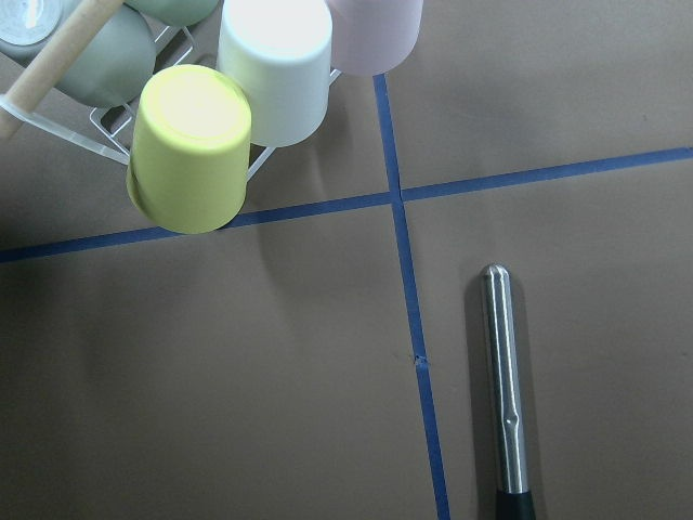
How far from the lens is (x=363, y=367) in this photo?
404 mm

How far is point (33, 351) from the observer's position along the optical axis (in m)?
0.413

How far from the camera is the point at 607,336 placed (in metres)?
0.398

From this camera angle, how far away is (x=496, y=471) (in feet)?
1.291

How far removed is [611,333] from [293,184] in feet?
0.916

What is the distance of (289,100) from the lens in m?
0.283

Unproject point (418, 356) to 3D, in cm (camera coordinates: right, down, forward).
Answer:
(5.7, 7.5, 40.3)

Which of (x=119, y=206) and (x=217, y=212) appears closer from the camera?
(x=217, y=212)

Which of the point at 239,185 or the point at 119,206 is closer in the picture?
the point at 239,185

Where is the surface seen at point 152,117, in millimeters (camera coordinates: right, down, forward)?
(-97, -72, 250)

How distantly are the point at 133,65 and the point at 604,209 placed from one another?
360 mm

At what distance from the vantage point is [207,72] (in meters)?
0.267

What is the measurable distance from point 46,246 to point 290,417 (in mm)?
245

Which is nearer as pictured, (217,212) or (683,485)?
(217,212)

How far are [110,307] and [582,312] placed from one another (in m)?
0.380

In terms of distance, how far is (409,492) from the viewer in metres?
0.401

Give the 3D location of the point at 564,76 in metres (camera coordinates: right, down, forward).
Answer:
(0.174, -0.150, 0.403)

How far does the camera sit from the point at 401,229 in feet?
1.331

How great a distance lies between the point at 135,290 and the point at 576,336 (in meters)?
0.356

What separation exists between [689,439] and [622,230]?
0.173 metres

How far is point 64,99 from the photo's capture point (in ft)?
1.367
